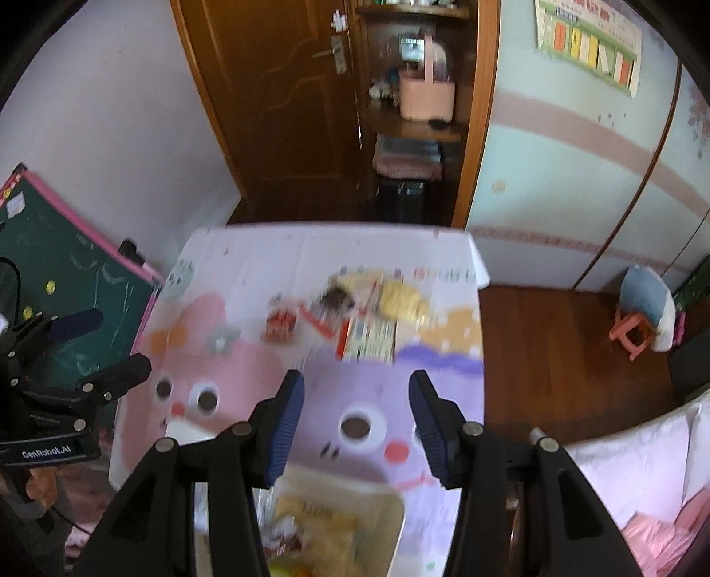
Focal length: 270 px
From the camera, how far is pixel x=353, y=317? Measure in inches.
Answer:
16.8
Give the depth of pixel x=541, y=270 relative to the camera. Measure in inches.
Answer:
41.0
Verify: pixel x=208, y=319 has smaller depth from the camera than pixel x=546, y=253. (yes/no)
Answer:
yes
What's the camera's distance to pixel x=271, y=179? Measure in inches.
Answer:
58.1
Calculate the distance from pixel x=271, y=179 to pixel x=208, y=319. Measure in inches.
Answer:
51.9
